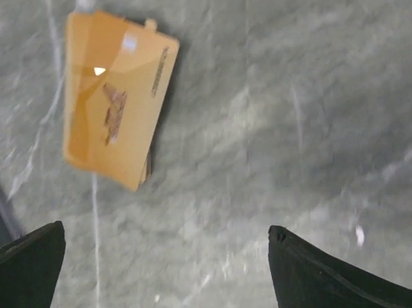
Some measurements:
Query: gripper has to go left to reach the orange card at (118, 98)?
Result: Yes.
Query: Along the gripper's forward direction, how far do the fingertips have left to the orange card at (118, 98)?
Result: About 8.3 cm.
